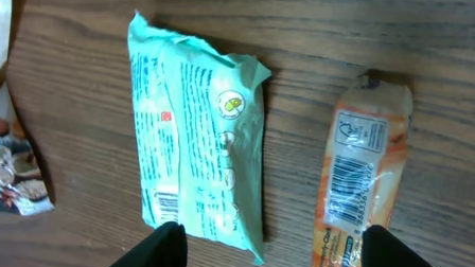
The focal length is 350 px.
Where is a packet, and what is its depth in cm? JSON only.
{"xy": [196, 89], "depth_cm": 15.1}
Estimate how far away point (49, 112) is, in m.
0.233
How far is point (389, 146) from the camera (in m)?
0.114
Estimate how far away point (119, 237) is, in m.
0.241
